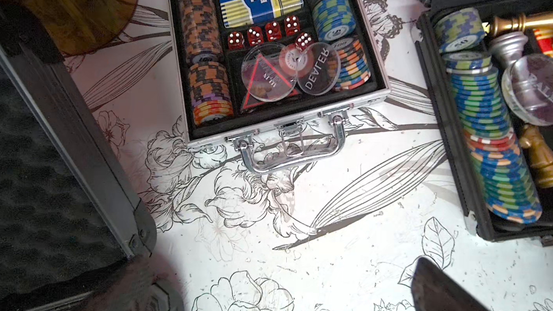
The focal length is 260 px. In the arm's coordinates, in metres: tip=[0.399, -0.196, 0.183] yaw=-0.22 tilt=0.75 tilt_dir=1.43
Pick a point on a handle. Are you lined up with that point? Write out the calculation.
Handle: pixel (306, 155)
Spot straight below the gripper: (293, 228)
Error right in the picture: about 0.013 m
Error up in the picture: about 0.064 m
Picture right, in the arm's axes = (cos(yaw), sin(yaw)) = (cos(-0.22), sin(-0.22)) = (0.976, -0.218)
Picture up, in the arm's axes = (-sin(yaw), cos(yaw)) = (0.218, 0.976)
Move = error right * picture right + error up * picture up = 0.013 * (0.976, -0.218) + 0.064 * (0.218, 0.976) = (0.027, 0.060) m
Goal = tip + move = (0.399, -0.196) + (0.027, 0.060) = (0.426, -0.136) m
Distance to move = sqrt(0.027^2 + 0.060^2) = 0.066 m
Lined up (within 0.02 m)? 0.066 >= 0.02, so no
